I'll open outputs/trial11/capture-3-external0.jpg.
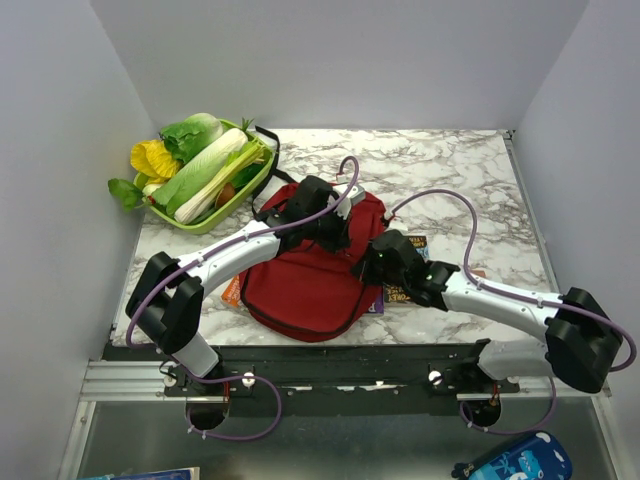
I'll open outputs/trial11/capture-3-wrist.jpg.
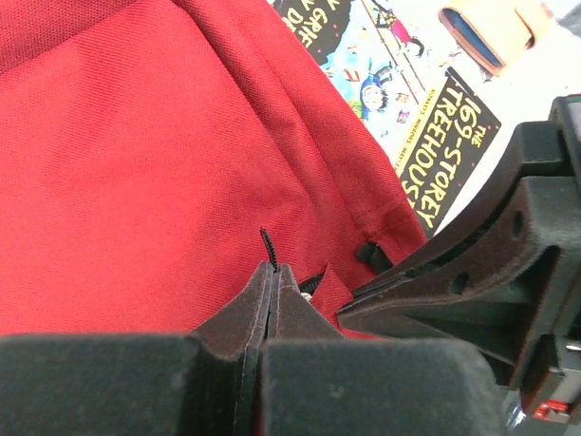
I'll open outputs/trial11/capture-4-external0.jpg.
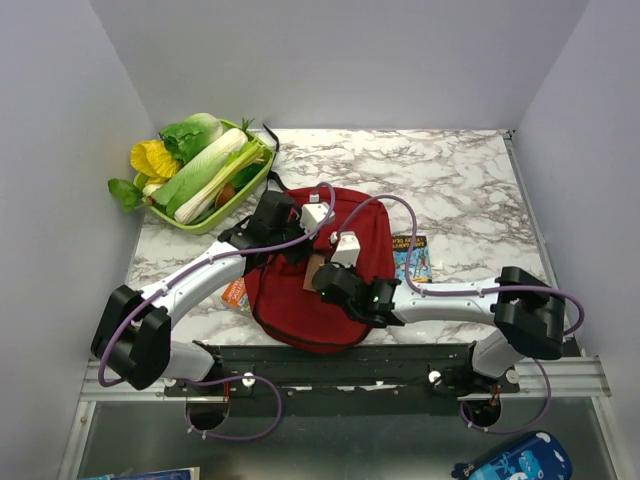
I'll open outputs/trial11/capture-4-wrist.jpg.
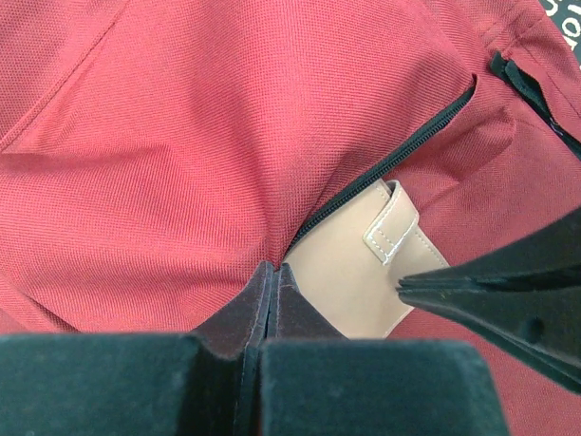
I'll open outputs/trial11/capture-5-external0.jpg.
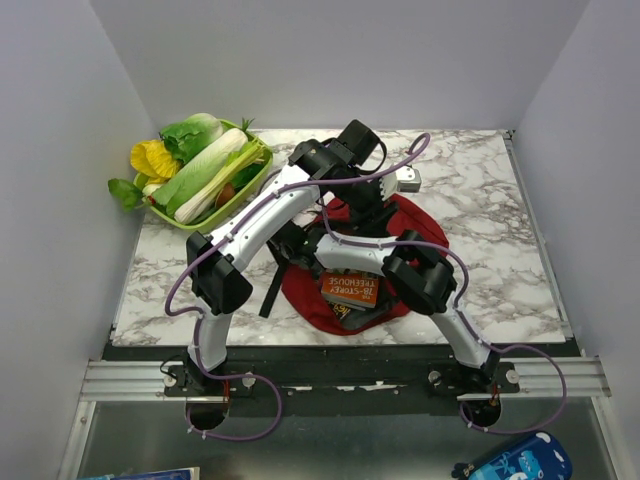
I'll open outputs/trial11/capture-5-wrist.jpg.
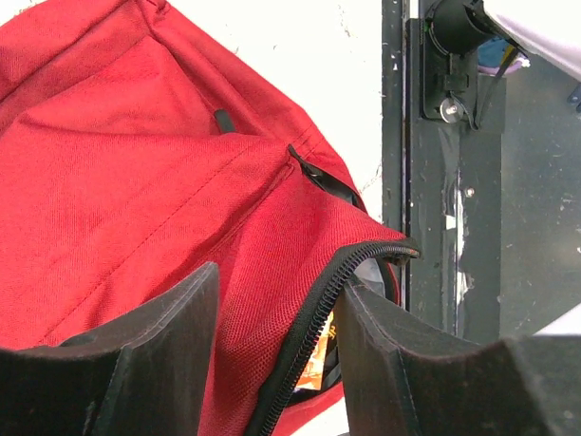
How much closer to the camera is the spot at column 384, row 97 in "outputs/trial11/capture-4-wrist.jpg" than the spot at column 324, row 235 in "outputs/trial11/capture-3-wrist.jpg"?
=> 0.059 m
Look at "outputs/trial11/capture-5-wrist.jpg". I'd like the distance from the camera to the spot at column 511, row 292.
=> 0.459 m
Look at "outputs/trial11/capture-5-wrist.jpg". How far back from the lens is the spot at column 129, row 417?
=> 0.064 m
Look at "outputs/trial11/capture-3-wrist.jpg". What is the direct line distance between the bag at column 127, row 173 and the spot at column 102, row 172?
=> 0.011 m
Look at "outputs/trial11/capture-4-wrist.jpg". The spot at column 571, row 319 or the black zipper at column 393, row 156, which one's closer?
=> the spot at column 571, row 319
